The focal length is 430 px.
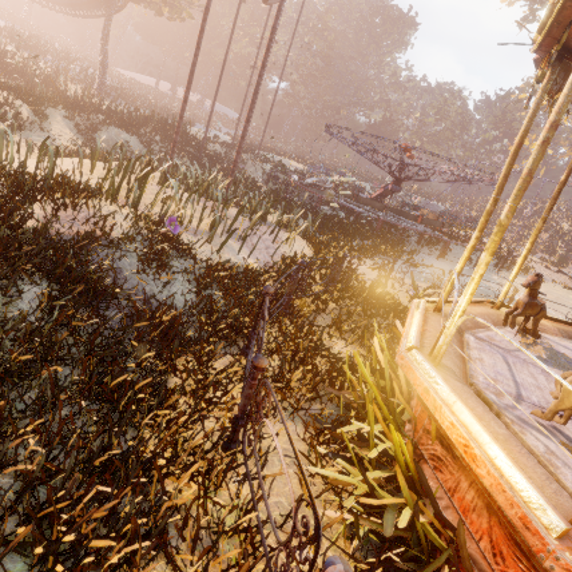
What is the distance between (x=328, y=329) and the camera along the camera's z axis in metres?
8.94

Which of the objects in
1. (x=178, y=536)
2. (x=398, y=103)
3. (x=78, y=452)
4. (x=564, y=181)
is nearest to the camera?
(x=178, y=536)

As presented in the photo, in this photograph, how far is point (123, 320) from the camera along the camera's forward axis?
19.9 feet

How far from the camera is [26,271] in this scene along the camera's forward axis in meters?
5.24

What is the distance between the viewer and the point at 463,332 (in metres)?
6.21

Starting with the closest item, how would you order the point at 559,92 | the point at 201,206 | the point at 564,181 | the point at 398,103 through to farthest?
the point at 559,92 < the point at 564,181 < the point at 201,206 < the point at 398,103

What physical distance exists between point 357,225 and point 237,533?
1601cm

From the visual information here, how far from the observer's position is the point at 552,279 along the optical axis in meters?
22.5

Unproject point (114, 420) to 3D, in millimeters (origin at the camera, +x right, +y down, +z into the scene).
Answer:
(-1827, 1407, 4444)

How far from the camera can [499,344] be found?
6.13 meters

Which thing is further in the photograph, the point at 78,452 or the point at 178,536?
the point at 78,452

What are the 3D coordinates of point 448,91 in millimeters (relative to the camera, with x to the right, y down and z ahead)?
(29812, -36395, 80729)

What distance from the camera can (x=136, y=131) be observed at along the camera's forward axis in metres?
20.3

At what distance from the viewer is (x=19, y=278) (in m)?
5.11

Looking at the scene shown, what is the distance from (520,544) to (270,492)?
222 cm

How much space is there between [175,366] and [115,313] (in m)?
1.11

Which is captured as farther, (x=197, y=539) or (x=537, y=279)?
(x=537, y=279)

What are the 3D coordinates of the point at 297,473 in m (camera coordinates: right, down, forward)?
(0.09, 2.00, 4.73)

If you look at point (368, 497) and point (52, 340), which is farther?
point (52, 340)

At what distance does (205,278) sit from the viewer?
26.4 feet

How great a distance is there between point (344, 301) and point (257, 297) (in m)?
2.48

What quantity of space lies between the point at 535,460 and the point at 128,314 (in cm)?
510

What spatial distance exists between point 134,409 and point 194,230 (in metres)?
6.01
